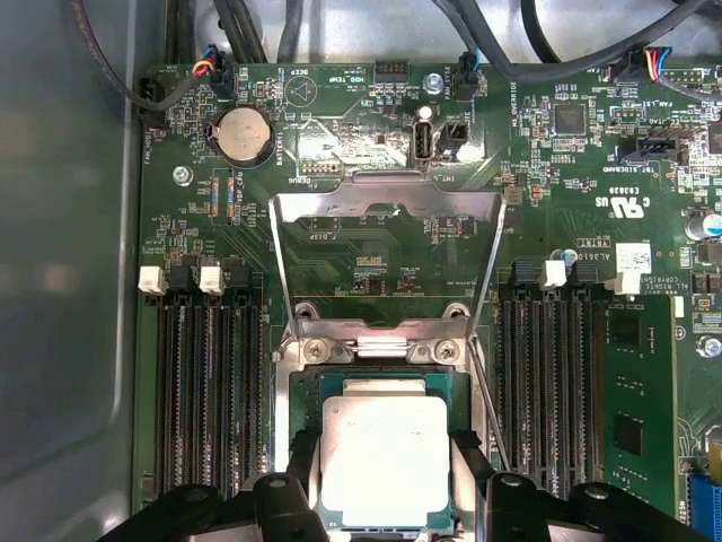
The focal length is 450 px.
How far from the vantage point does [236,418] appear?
6.36 inches

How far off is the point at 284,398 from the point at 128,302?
0.219ft

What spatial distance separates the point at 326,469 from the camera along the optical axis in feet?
0.50

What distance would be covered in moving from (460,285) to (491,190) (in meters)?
0.04

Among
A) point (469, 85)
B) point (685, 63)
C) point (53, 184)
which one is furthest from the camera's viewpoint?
point (685, 63)

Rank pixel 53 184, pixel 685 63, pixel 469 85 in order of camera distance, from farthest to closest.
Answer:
pixel 685 63 > pixel 469 85 > pixel 53 184

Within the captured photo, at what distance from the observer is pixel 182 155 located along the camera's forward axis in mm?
169

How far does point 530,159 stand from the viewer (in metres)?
0.17

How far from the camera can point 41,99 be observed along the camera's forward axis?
0.394 ft

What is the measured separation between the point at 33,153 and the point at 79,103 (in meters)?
0.03

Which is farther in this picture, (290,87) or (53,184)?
(290,87)

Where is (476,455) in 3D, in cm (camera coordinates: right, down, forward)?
(3.5, 5.3, 13.2)

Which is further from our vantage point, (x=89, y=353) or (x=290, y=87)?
(x=290, y=87)

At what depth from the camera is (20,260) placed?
0.371ft

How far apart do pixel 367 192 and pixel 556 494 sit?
12.8cm

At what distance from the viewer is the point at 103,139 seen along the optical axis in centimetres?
14.9

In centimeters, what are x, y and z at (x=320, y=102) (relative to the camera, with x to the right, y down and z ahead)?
(-1.4, -6.6, 17.0)

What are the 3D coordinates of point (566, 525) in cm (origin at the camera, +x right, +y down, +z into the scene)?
(4.7, 5.7, 10.1)

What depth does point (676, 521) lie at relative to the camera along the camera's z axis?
0.09 m

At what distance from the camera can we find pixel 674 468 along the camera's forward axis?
0.419ft

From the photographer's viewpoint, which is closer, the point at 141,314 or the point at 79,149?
the point at 79,149

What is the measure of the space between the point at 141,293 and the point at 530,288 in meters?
0.14

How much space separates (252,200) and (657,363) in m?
0.14
